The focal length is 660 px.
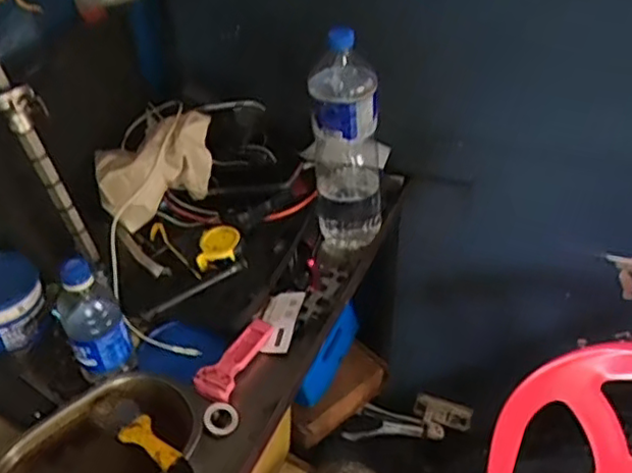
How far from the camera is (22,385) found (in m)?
0.765

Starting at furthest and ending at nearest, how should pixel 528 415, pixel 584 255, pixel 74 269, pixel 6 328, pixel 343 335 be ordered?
1. pixel 343 335
2. pixel 584 255
3. pixel 528 415
4. pixel 6 328
5. pixel 74 269

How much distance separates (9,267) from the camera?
0.811 m

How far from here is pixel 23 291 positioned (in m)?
0.792

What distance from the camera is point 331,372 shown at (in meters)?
1.216

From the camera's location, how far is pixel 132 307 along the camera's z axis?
2.769 ft

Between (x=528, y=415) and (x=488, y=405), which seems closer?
(x=528, y=415)

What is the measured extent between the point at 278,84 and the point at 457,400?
733 millimetres

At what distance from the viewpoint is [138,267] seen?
33.47 inches

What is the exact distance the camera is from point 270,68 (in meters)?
1.036

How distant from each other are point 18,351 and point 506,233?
72.5 cm

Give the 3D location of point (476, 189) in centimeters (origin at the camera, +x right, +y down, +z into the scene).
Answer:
(24.4, -7.2, 100.3)

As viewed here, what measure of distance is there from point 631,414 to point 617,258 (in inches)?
9.76

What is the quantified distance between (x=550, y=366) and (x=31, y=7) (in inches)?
32.14

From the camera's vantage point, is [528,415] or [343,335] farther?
[343,335]

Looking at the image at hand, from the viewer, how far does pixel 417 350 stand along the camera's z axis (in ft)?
4.249

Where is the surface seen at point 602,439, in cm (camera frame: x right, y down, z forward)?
(39.6, 28.1, 91.1)

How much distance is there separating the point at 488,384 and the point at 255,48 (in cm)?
77.8

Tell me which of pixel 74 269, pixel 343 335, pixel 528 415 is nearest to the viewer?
pixel 74 269

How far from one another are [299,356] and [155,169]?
0.313 meters

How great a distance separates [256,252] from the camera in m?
0.855

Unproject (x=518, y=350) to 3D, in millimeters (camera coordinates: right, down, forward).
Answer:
(375, 210, 1223)

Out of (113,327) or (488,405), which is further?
(488,405)
